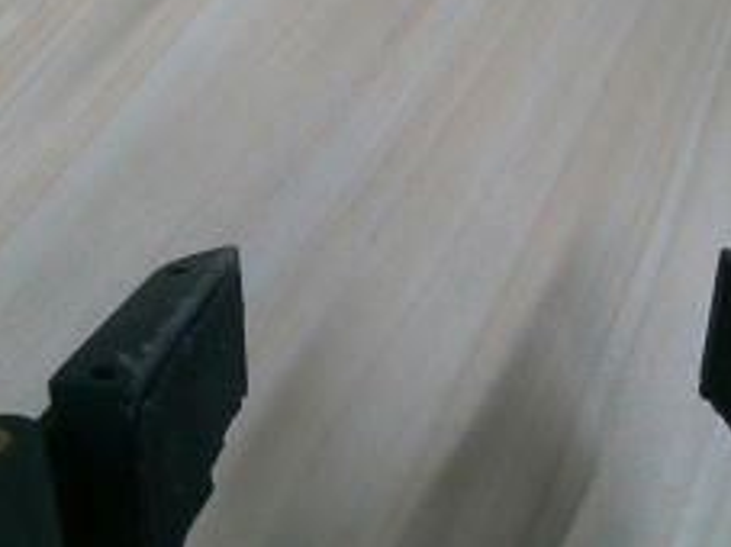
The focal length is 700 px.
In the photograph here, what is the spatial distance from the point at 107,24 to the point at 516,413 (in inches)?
4.47

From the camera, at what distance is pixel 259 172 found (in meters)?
0.138

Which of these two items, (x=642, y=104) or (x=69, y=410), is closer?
(x=69, y=410)

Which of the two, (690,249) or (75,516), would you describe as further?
(690,249)

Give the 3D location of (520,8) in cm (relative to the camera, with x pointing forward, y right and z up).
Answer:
(15.4, 3.5, 6.0)

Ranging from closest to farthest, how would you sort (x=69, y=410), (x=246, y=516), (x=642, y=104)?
(x=69, y=410) → (x=246, y=516) → (x=642, y=104)

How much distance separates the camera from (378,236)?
135 millimetres

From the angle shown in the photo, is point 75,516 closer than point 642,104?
Yes

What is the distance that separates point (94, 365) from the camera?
0.067 m

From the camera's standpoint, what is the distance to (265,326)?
12.8 centimetres

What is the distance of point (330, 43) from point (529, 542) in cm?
10.5

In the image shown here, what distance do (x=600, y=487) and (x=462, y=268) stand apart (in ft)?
0.152

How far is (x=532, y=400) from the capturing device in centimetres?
12.5

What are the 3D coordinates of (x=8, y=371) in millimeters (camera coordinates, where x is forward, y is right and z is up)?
(123, -60, -17)

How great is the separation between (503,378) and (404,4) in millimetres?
84

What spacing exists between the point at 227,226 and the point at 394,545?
64 mm

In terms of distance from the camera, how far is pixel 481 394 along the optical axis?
0.125 meters

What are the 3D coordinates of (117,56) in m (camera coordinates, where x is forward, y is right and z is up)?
(0.145, -0.050, 0.044)

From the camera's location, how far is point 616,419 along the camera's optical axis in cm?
12.5

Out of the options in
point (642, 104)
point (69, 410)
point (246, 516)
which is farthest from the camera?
point (642, 104)

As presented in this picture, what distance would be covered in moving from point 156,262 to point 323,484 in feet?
0.164

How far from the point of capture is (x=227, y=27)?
0.148m

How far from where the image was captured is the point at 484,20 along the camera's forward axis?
0.500 ft
